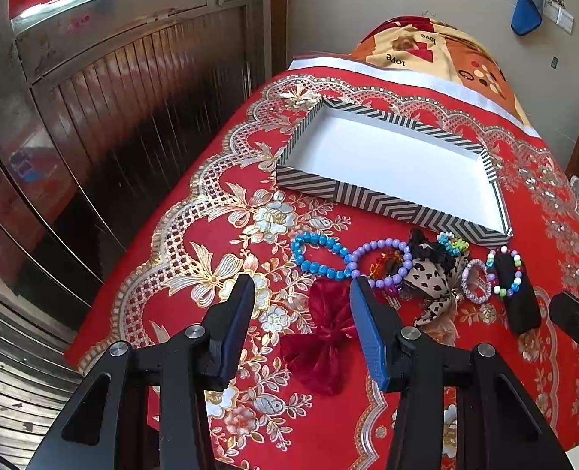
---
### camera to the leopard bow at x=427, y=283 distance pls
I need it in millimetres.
232 millimetres

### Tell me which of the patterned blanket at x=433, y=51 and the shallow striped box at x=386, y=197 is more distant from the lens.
the patterned blanket

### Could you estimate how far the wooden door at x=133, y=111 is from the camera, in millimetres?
353 millimetres

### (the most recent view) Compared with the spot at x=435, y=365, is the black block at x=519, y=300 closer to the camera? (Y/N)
N

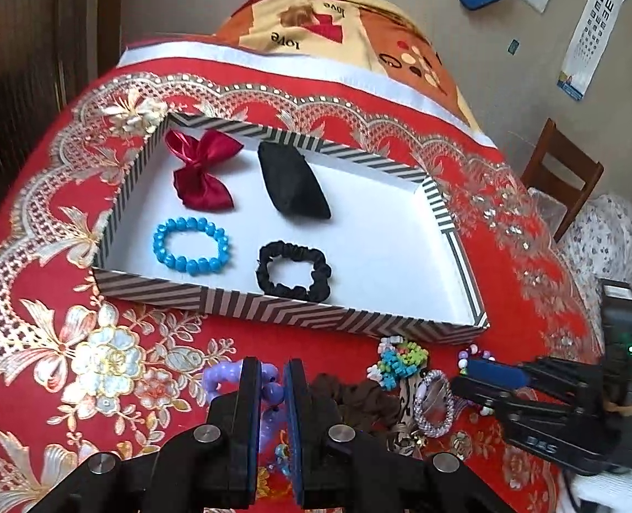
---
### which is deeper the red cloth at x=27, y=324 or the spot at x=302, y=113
the spot at x=302, y=113

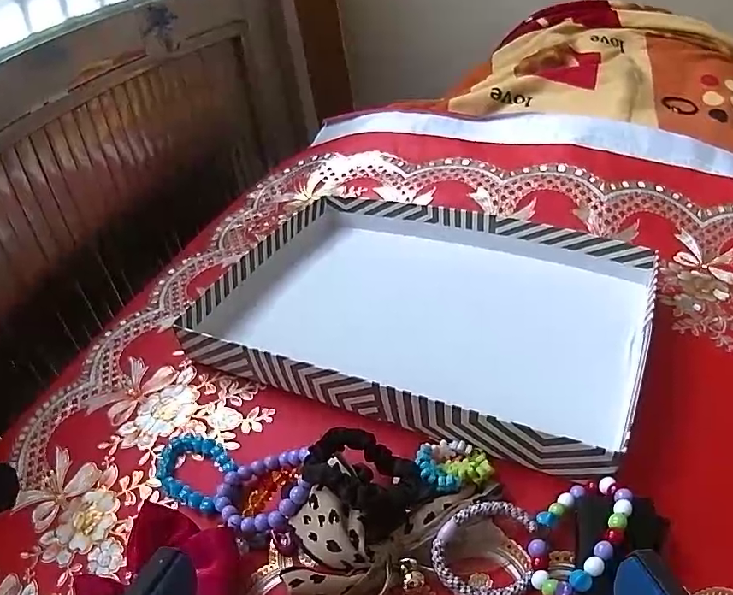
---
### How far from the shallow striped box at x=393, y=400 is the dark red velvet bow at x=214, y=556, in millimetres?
136 millimetres

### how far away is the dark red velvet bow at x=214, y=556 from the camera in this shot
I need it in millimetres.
243 millimetres

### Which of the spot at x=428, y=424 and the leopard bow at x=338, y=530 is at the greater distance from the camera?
the spot at x=428, y=424

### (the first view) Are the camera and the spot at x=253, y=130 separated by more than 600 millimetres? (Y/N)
N

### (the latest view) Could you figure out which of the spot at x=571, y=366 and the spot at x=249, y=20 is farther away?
the spot at x=249, y=20

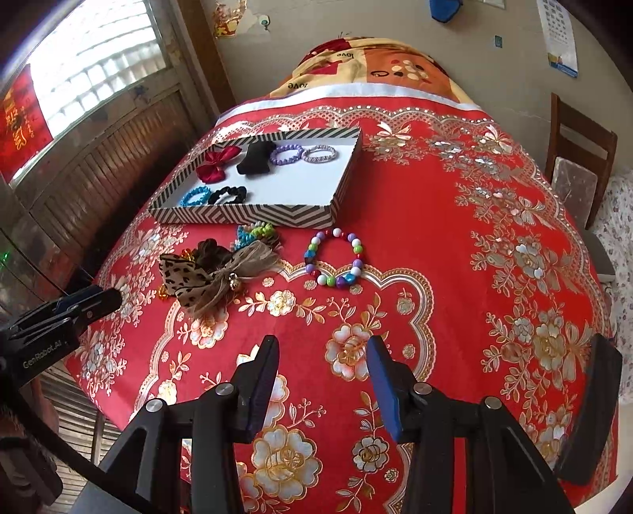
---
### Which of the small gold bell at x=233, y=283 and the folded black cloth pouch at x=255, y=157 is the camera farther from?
the folded black cloth pouch

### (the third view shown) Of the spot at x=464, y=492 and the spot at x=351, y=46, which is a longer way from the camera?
the spot at x=351, y=46

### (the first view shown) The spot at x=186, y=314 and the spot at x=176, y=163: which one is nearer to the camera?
the spot at x=186, y=314

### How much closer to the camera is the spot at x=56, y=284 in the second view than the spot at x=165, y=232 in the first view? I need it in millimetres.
98 millimetres

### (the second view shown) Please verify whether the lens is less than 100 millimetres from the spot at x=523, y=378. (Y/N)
N

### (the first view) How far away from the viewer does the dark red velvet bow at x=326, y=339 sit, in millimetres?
216 millimetres

